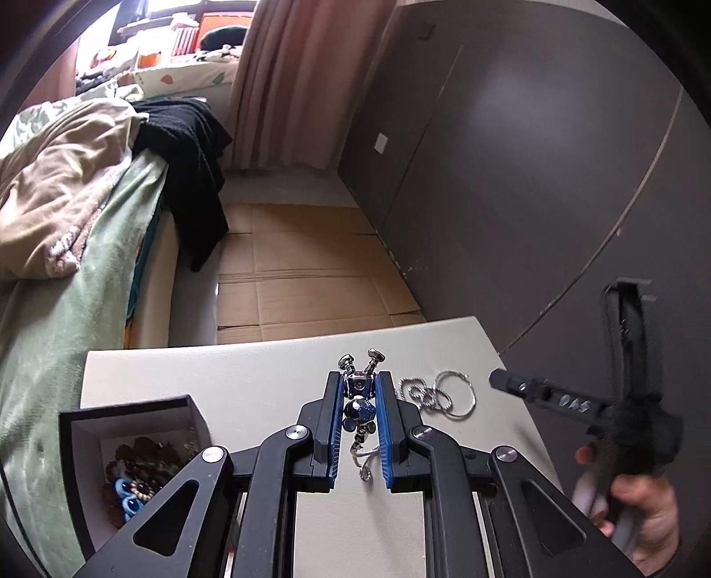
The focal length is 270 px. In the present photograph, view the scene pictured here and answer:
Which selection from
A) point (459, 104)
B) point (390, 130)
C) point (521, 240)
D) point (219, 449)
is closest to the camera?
point (219, 449)

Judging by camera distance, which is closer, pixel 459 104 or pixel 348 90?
pixel 459 104

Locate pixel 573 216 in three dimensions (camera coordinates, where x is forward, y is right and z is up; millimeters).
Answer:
(439, 474, 203)

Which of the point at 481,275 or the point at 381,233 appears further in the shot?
the point at 381,233

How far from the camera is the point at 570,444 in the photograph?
45.2 cm

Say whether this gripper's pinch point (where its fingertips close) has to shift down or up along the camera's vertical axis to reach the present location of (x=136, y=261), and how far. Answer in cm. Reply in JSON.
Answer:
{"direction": "up", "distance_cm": 12.0}

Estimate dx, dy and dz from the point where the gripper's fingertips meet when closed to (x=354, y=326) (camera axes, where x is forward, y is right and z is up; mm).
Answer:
(713, -9, -18)

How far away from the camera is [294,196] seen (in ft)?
4.099

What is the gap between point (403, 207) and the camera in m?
1.013

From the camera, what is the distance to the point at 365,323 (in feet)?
2.825

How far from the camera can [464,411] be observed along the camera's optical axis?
0.240 m

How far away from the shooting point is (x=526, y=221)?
555 millimetres

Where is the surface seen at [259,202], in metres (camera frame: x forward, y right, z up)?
(1.142, -0.454, 0.495)

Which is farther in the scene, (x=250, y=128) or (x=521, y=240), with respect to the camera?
(x=250, y=128)

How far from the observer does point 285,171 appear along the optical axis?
141.3cm

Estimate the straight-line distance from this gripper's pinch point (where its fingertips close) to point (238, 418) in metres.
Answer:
0.114

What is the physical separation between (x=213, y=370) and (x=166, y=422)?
68 millimetres

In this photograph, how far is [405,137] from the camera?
0.935m

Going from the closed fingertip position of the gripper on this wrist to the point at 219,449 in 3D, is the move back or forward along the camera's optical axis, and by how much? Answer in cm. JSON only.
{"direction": "back", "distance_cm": 6.4}

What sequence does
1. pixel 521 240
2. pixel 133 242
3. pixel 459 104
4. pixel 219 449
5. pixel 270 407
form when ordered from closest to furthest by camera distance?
pixel 219 449
pixel 270 407
pixel 133 242
pixel 521 240
pixel 459 104

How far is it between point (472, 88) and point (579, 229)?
1.838ft

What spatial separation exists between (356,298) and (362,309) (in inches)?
1.86

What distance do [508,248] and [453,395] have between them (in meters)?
0.531

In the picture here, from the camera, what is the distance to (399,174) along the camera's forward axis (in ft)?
3.305

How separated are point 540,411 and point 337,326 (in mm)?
627

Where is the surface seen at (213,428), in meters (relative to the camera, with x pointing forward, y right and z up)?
(0.169, -0.107, -0.088)
